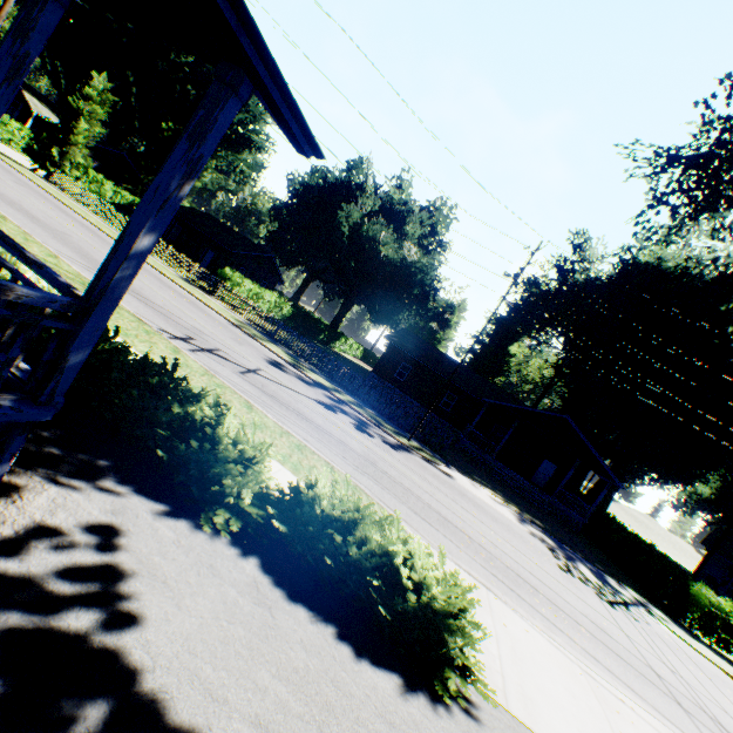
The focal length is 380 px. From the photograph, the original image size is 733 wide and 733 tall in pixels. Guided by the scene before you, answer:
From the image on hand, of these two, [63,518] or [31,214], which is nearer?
[63,518]

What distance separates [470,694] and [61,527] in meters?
5.03

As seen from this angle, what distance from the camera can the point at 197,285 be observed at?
25129 millimetres

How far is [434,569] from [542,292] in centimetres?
5094

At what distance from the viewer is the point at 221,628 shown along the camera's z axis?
3722mm

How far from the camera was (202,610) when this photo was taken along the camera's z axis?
3.78 meters

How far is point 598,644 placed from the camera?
30.7 feet

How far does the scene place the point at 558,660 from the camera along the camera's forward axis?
284 inches

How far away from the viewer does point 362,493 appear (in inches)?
351

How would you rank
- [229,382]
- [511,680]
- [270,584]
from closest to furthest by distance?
[270,584]
[511,680]
[229,382]

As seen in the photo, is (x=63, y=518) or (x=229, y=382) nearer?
(x=63, y=518)

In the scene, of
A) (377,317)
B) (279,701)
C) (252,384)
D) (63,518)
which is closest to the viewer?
(279,701)

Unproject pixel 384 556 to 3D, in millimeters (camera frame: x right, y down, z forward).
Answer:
(253, 2707, 5364)

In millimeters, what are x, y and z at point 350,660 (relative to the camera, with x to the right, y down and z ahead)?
(-185, 3353, 4296)

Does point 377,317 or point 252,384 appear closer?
point 252,384

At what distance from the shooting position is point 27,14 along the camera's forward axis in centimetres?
377

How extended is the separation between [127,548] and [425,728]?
371cm

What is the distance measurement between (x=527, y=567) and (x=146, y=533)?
37.8 feet

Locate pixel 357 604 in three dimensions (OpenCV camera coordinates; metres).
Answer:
(-0.12, 3.09, 4.89)

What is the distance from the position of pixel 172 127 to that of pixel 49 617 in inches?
2631

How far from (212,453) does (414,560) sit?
334cm

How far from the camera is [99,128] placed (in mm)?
29767

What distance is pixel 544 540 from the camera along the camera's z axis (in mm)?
17083
